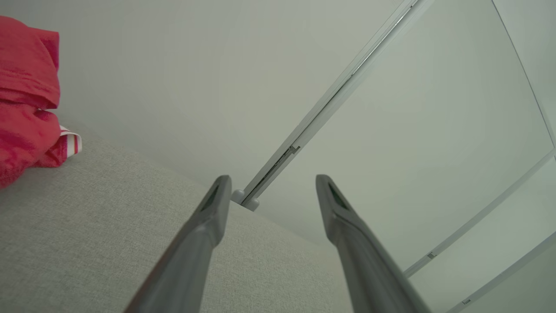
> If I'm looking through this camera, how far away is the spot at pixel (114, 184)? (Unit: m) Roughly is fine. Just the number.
0.29
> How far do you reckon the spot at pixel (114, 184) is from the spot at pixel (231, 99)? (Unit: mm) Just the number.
440
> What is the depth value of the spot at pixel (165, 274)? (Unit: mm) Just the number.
60
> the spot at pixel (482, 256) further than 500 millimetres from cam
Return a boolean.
true
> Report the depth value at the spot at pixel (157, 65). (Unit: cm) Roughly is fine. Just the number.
58
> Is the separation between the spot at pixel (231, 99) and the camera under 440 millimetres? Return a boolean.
false
